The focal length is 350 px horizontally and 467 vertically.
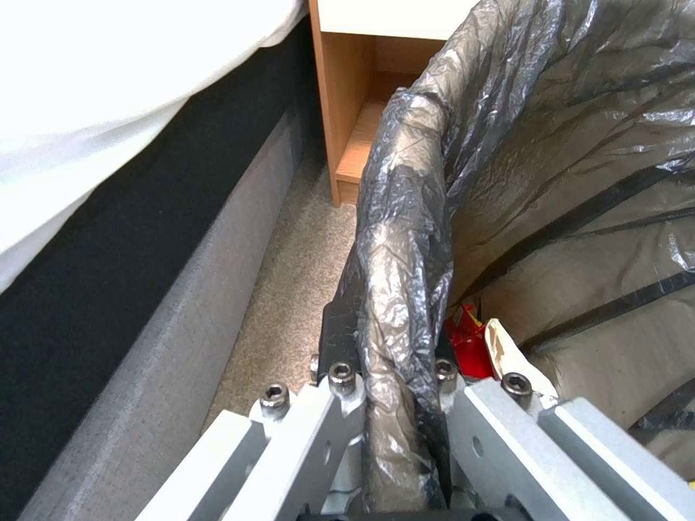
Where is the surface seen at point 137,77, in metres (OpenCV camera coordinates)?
(-0.181, -0.118, 0.306)

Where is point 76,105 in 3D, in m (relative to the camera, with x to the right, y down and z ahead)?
(-0.204, -0.087, 0.266)

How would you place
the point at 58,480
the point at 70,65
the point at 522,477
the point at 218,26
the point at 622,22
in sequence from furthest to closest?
the point at 218,26, the point at 58,480, the point at 70,65, the point at 622,22, the point at 522,477

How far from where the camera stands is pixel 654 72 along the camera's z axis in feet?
0.590

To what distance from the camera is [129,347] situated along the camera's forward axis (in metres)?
0.377

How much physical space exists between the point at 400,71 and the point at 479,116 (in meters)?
0.804

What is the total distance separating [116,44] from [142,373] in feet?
0.803

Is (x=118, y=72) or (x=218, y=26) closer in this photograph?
(x=118, y=72)

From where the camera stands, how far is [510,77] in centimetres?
16.0

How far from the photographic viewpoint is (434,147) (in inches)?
5.21

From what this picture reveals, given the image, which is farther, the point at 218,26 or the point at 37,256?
the point at 218,26

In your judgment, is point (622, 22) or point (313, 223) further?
point (313, 223)

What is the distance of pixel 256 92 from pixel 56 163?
0.957 feet

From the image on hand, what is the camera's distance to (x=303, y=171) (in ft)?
2.655

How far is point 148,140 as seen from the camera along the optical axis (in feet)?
1.088

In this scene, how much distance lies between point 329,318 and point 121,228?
0.989 ft

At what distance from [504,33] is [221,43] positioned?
334 millimetres

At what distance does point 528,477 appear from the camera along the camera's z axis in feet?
0.220

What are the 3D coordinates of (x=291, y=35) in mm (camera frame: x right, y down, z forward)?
(-93, -277, 584)

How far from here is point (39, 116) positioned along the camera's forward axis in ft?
0.804

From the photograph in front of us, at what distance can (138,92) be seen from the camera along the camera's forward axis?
0.308 m

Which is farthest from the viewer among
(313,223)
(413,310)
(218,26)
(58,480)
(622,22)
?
(313,223)

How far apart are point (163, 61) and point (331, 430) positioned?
33.6cm
